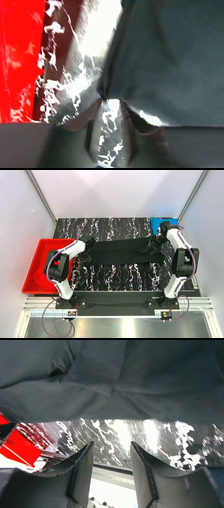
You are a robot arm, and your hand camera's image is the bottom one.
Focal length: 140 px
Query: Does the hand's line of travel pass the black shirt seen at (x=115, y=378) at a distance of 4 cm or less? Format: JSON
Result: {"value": true}
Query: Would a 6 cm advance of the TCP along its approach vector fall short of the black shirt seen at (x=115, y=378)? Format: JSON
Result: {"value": true}
